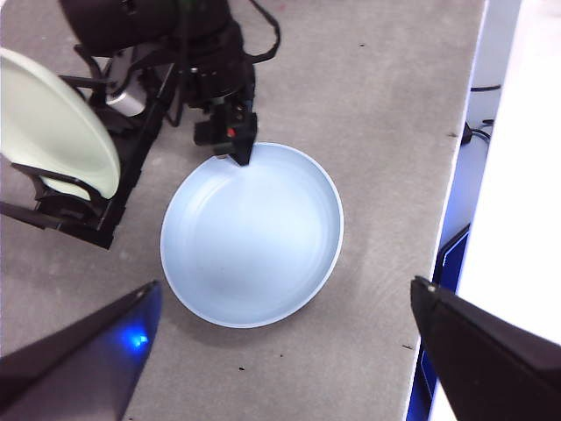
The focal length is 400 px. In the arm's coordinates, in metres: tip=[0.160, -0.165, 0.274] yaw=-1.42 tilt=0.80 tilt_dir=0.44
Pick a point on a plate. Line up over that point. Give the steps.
Plate: at (252, 239)
Going straight down, the gripper lands at: (371, 347)
Offset right in the picture ≈ -0.117 m
Offset up in the picture ≈ 0.113 m
Picture right, in the arm's axes = (cos(yaw), sin(yaw)) = (cos(-1.42), sin(-1.42)) = (0.150, -0.989)
Picture up, in the arm's axes = (-sin(yaw), cos(yaw)) = (0.989, 0.150)
Move = offset right × picture right + offset up × picture up = -0.117 × (0.150, -0.989) + 0.113 × (0.989, 0.150) = (0.094, 0.133) m
Target = tip + move = (0.160, -0.165) + (0.094, 0.133) = (0.254, -0.032) m
Length of the move = √(0.094² + 0.133²) = 0.163 m
Lined up to begin with (within 0.02 m)? 0.163 ≥ 0.02, so no
